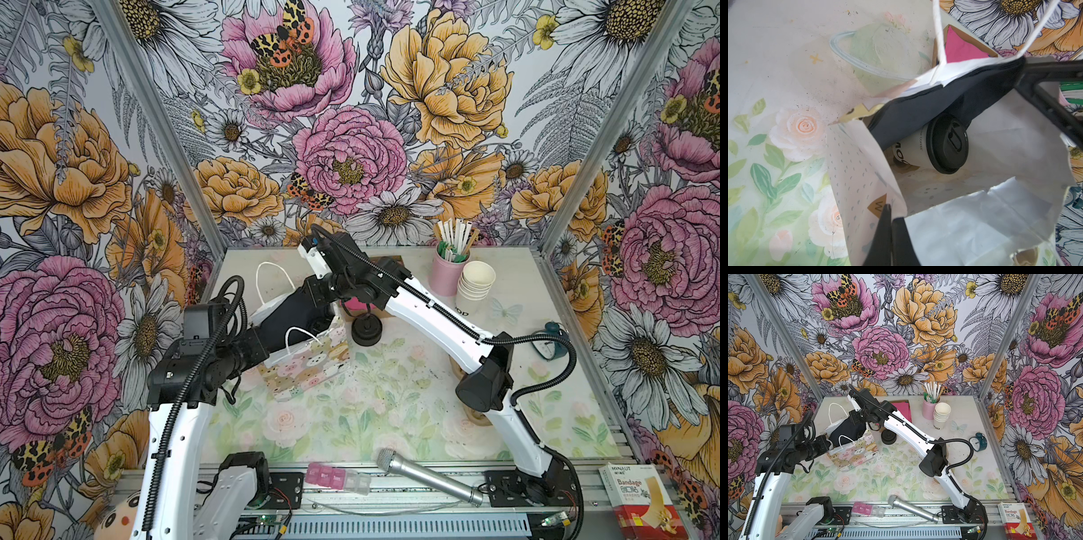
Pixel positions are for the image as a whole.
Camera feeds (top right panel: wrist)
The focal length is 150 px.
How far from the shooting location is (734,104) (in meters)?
0.217

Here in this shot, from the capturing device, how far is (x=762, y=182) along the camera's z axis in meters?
0.226

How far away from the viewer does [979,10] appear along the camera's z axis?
0.500 metres

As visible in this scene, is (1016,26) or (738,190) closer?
(738,190)

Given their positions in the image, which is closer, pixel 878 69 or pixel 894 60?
pixel 878 69

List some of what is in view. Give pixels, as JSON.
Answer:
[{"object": "white paper cup", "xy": [911, 149]}, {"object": "black napkin", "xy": [924, 111]}]

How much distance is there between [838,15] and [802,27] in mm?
85

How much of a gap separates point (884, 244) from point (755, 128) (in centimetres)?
29.7

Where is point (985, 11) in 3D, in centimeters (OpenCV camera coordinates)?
(25.4, -37.0, 49.8)

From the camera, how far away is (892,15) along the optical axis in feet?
1.282

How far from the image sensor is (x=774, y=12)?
0.846 feet

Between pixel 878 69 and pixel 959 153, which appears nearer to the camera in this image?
pixel 959 153

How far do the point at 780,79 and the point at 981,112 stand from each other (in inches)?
13.66

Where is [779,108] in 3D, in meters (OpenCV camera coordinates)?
(-0.227, -0.040, 0.247)

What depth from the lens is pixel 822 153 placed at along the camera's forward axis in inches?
10.79

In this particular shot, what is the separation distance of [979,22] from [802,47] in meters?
0.564

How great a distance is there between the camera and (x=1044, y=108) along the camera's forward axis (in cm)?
13.7

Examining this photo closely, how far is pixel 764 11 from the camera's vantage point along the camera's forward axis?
0.820ft
